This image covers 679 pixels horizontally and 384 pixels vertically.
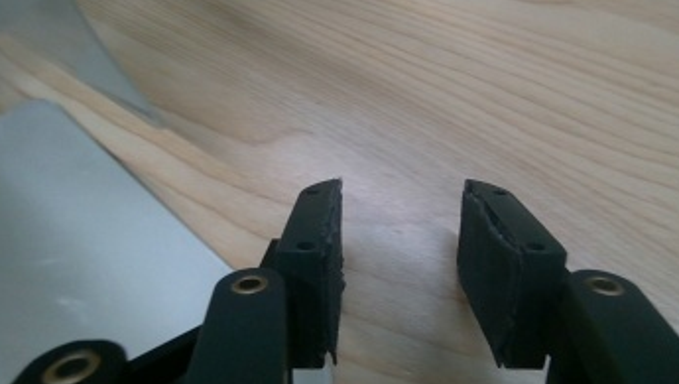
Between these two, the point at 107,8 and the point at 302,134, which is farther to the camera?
the point at 107,8

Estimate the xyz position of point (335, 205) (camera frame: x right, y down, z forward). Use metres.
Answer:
(-0.001, 0.003, 0.089)

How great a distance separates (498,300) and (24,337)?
4.51 inches

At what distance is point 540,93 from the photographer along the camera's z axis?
132 mm

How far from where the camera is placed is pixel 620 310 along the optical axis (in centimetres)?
5.9

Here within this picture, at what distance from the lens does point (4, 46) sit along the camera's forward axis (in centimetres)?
16.4

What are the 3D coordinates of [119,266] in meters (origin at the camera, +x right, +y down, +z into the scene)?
(-0.059, 0.020, 0.118)

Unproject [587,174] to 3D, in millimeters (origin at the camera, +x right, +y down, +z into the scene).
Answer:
(71, -5, 117)

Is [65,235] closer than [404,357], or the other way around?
[404,357]

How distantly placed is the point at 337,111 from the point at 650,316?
0.10m

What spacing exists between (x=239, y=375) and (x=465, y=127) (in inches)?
3.97

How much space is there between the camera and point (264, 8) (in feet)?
0.53

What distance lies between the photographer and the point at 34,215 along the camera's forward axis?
0.13m

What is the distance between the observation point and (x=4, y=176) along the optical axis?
136 millimetres

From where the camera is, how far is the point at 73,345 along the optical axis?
6.0cm

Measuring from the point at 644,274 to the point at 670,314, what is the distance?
0.034ft

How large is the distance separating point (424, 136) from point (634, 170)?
0.06 m

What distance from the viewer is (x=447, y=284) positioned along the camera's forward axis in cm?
10.6

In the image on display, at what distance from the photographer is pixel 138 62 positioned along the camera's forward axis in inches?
6.07

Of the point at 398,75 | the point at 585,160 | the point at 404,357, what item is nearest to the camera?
the point at 404,357

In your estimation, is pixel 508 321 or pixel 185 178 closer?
pixel 508 321

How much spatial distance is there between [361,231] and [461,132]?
44 millimetres

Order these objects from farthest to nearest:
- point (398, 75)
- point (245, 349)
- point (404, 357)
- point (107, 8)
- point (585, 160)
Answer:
point (107, 8)
point (398, 75)
point (585, 160)
point (404, 357)
point (245, 349)
